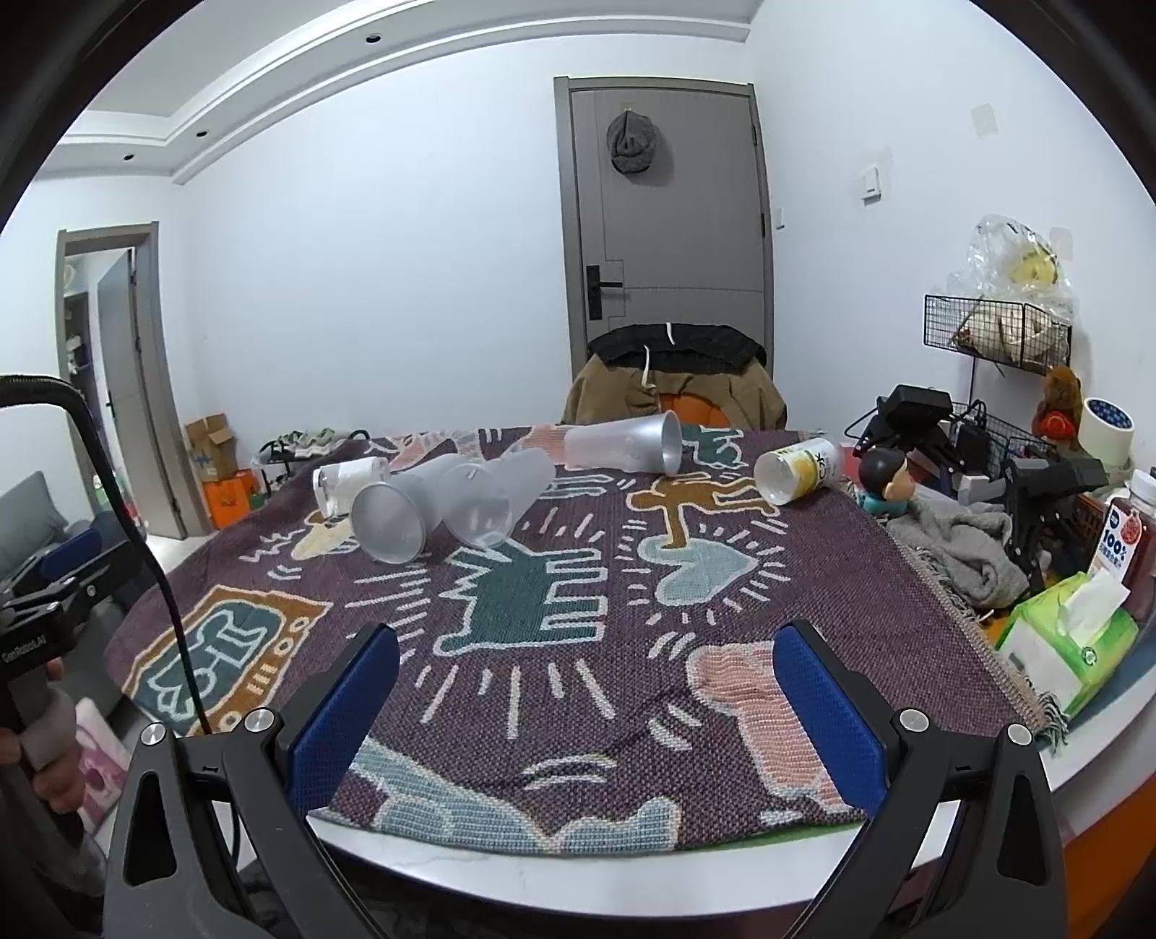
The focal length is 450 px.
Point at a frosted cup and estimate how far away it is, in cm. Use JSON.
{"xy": [640, 445], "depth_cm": 54.9}
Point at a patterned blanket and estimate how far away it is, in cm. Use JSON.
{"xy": [587, 695], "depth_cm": 25.8}
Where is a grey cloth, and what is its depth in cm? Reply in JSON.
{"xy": [965, 539], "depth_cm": 30.0}
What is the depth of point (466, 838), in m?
0.168
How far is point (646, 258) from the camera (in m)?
1.606
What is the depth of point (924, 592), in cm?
28.4
